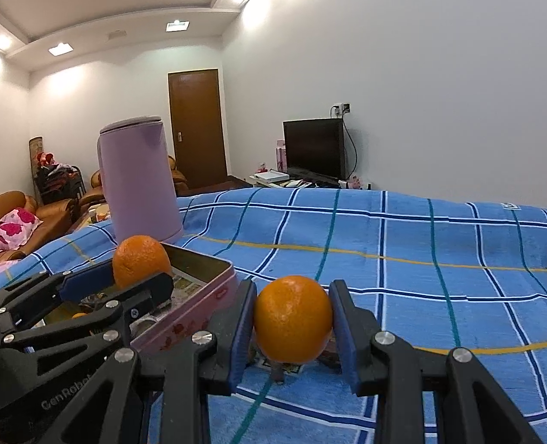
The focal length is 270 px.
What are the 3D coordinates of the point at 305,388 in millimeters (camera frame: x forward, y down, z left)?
(171, 126, -22)

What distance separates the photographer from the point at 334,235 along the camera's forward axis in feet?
1.285

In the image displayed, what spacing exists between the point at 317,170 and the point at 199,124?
2955 mm

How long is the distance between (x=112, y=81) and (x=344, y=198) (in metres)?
4.586

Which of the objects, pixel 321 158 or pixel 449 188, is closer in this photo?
pixel 449 188

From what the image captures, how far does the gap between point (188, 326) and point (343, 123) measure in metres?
1.762

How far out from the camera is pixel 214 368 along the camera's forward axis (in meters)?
0.068

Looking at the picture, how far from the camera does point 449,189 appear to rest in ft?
3.978

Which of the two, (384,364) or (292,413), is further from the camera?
(292,413)

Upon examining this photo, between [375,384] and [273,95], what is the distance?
2.974m

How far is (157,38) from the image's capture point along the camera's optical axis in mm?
3347

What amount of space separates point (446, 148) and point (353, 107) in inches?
30.65

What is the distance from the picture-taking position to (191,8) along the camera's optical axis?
2670 mm

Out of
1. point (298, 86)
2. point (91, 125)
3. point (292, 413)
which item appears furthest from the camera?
point (91, 125)

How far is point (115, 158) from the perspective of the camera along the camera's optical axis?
377mm

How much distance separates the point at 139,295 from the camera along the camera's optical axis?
128mm

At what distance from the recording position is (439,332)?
19.4 centimetres

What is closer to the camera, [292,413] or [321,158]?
[292,413]

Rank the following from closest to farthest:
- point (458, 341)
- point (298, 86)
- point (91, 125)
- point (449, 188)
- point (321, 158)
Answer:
point (458, 341)
point (449, 188)
point (321, 158)
point (298, 86)
point (91, 125)

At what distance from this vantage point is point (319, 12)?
1.684 meters

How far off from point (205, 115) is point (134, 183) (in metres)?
4.286

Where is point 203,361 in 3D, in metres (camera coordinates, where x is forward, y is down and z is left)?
(0.070, 0.042, 0.022)

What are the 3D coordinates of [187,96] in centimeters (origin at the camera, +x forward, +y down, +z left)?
(395.6, -211.6, 148.7)
